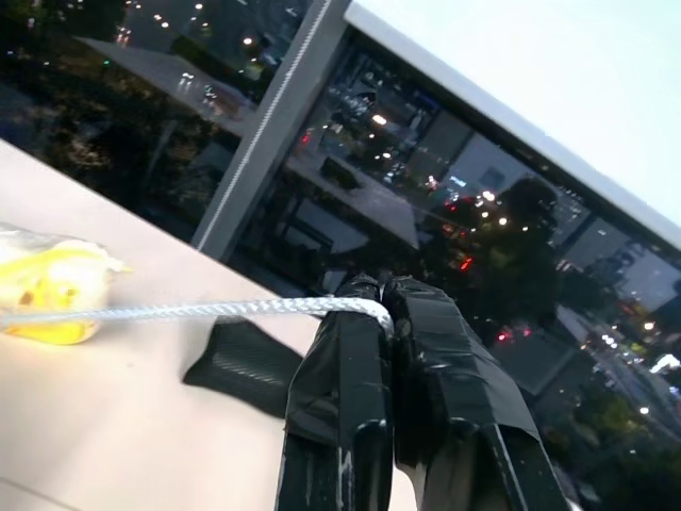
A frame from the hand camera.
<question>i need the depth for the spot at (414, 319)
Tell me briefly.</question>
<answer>Approximately 2.8 inches.</answer>
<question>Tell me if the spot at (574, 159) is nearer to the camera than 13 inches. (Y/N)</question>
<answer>N.</answer>
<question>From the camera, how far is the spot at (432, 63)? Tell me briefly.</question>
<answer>I'd say 27.5 inches.</answer>
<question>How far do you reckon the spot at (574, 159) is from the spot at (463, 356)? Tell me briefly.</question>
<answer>Somewhere around 31.3 inches.</answer>
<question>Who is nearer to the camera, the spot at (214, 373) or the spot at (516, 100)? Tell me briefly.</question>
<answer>The spot at (214, 373) is closer.</answer>
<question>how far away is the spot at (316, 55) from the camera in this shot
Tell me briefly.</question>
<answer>30.6 inches from the camera.</answer>
